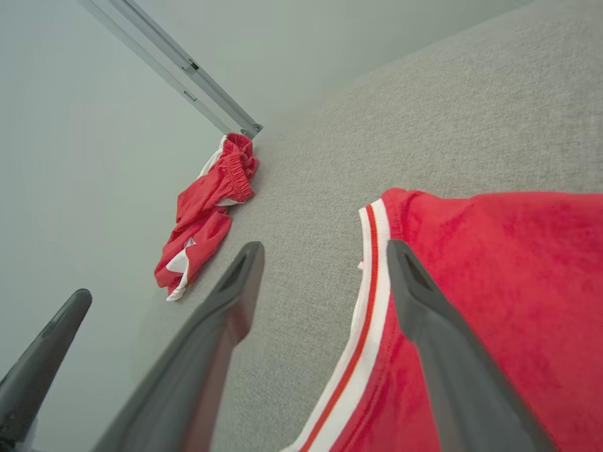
Depth ordering question: the shorts @ (204, 214) in front of the garment @ (540, 301) relative to the camera? Reply YES or NO.

NO

What is the depth value of the spot at (9, 110) (inches)?

Along the camera's viewing axis, the spot at (9, 110) is 26.1 inches out.

Estimate the camera's range to the spot at (394, 47). [inches]

The depth at the spot at (394, 47) is 25.8 inches.

Please determine how far apart the shorts @ (204, 214) and the garment @ (540, 301) are. [inches]

From the shorts @ (204, 214) to the garment @ (540, 301) it is 14.8 inches.

How far does the spot at (136, 235) lie from the point of view of this shot (inches)?

From the look of it, the spot at (136, 235) is 32.4 inches from the camera.

What depth does the camera see the spot at (453, 277) at (inches)?

Seen from the camera, the spot at (453, 277) lies at a depth of 5.6 inches.

Roughly how far is the spot at (453, 277) from the spot at (394, 47) in the actual scene (inches)?

The distance of the spot at (453, 277) from the spot at (394, 47) is about 26.4 inches.

